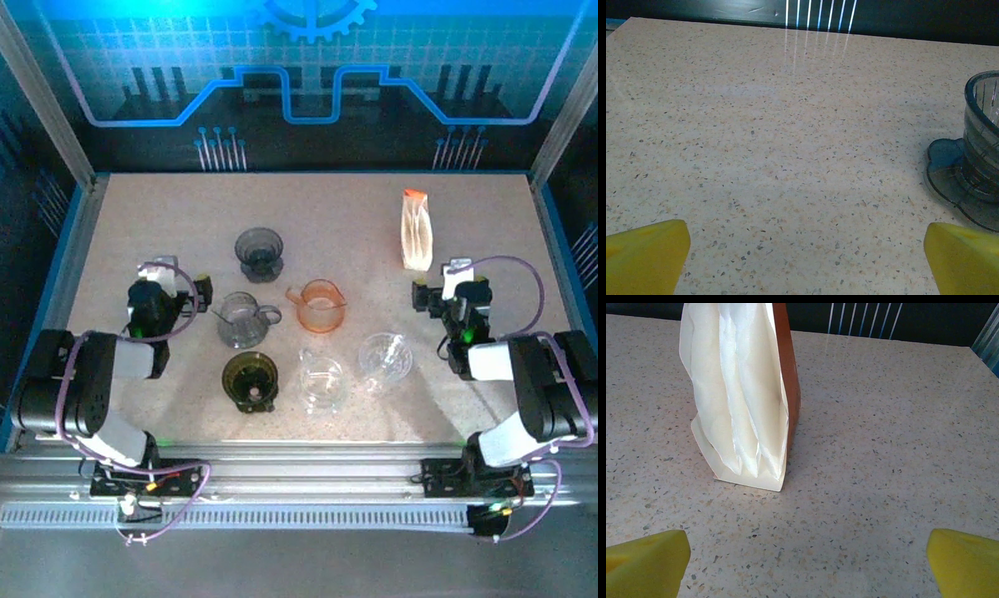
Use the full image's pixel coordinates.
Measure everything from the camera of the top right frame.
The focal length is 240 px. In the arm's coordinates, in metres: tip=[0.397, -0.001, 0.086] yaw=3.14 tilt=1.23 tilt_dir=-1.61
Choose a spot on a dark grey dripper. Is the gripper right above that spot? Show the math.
Dark grey dripper: at (977, 159)
Where the gripper would land: (793, 285)
Offset right in the image ≈ 0.121 m
Offset up in the image ≈ 0.068 m
Image right, in the arm's axes = (cos(yaw), sin(yaw)) = (cos(3.14), sin(3.14)) = (-1.000, 0.002)
Image up, in the arm's axes = (-sin(yaw), cos(yaw)) = (-0.002, -1.000)
Move = offset right * image right + offset up * image up = 0.121 * (-1.000, 0.002) + 0.068 * (-0.002, -1.000) = (-0.121, -0.068) m
Target = tip + move = (0.397, -0.001) + (-0.121, -0.068) = (0.276, -0.069) m
Length of the move = sqrt((-0.121)^2 + (-0.068)^2) = 0.139 m
Lined up (within 0.02 m)? 0.139 >= 0.02, so no
